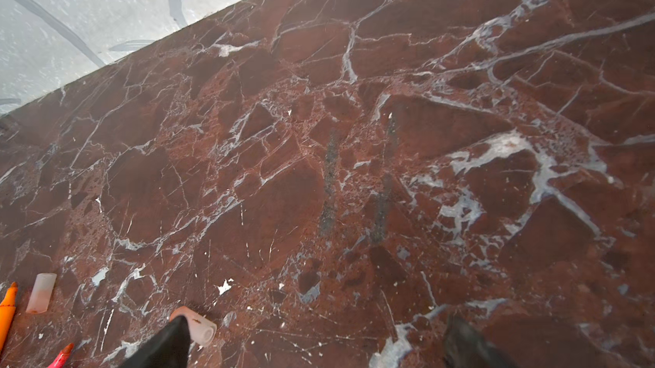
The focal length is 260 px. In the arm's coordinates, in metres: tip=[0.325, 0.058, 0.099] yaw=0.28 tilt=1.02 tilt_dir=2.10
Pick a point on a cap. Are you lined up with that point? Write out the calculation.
Cap: pixel (201, 329)
Spot straight below the gripper: (361, 329)
Gap right in the image ≈ -0.118 m
Gap up in the image ≈ 0.002 m
Image right, in the arm's axes = (cos(yaw), sin(yaw)) = (cos(0.28), sin(0.28)) = (0.961, 0.276)
Image up, in the arm's axes = (-sin(yaw), cos(yaw)) = (-0.276, 0.961)
Move = gap right × image right + gap up × image up = -0.118 × (0.961, 0.276) + 0.002 × (-0.276, 0.961) = (-0.114, -0.031) m
New position = tip + move = (0.325, 0.058) + (-0.114, -0.031) = (0.211, 0.027) m
Distance to move = √((-0.114)² + (-0.031)²) = 0.118 m
Lined up (within 0.02 m)? 0.118 ≥ 0.02, so no
